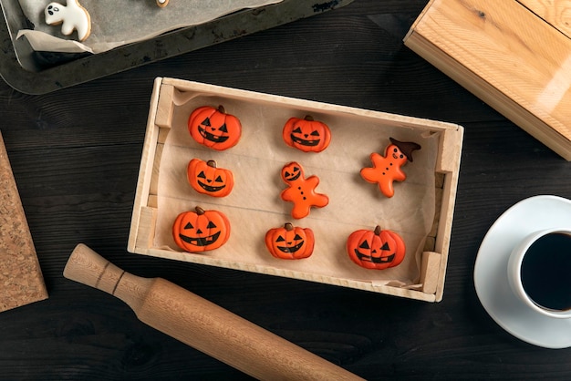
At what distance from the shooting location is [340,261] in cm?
73

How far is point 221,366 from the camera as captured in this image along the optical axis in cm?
80

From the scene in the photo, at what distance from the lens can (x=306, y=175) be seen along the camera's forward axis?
731 millimetres

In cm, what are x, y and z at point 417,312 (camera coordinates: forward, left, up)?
(79, -20, -18)

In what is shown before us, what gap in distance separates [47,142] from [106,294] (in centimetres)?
25

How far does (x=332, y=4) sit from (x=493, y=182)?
36cm

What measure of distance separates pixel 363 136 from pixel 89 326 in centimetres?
50

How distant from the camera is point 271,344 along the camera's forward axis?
0.70 meters

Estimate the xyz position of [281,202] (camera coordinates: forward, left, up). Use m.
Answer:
(0.73, 0.01, -0.02)

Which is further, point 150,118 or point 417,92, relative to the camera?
point 417,92

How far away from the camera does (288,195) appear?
2.32 feet

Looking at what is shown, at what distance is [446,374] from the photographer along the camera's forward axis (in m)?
0.79

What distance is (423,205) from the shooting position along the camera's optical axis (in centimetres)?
72

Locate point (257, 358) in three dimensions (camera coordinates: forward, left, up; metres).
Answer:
(0.69, 0.04, -0.23)

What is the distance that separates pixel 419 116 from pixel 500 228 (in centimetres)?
20

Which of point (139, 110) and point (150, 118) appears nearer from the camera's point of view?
point (150, 118)

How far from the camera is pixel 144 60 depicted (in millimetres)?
771

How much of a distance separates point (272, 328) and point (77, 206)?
0.35 metres

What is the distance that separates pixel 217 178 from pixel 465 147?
0.38 metres

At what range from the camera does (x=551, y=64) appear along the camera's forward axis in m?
0.69
